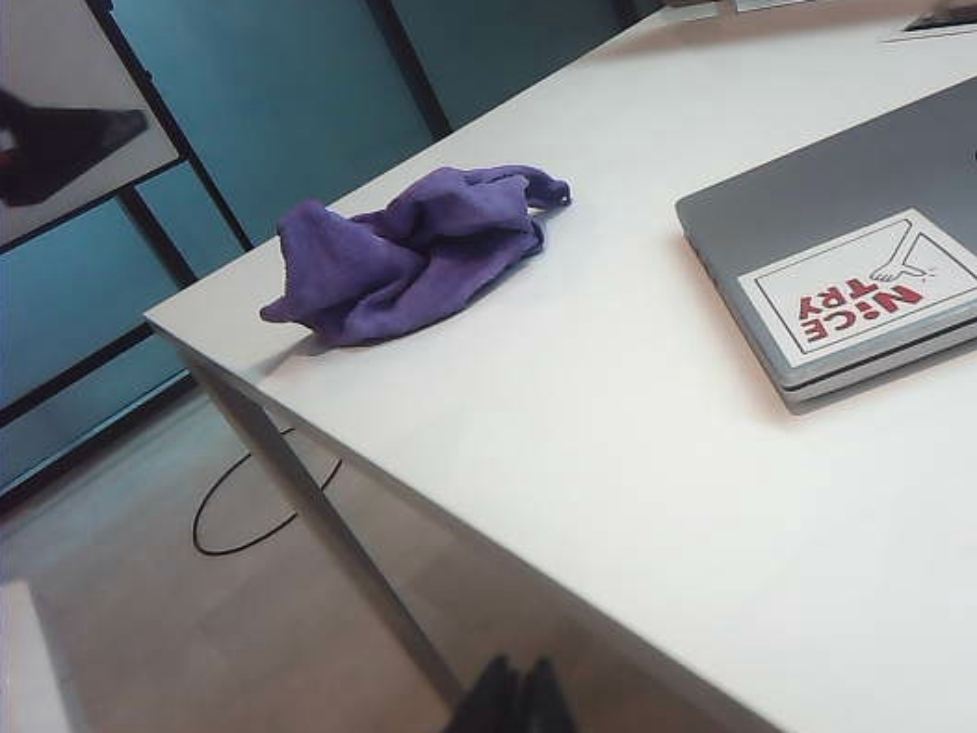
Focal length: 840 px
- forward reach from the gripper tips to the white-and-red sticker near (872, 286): 280 millimetres.
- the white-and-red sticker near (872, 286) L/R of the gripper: Right.
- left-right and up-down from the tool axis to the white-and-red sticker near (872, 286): Right 123 millimetres, then down 85 millimetres.
